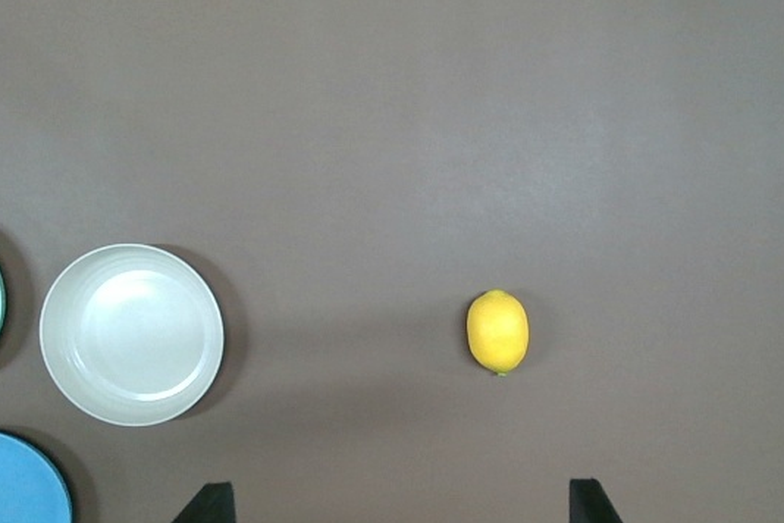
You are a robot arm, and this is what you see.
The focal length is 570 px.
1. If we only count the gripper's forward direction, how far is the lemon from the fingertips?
Close to 41.0 centimeters.
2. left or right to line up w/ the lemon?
Right for the lemon.
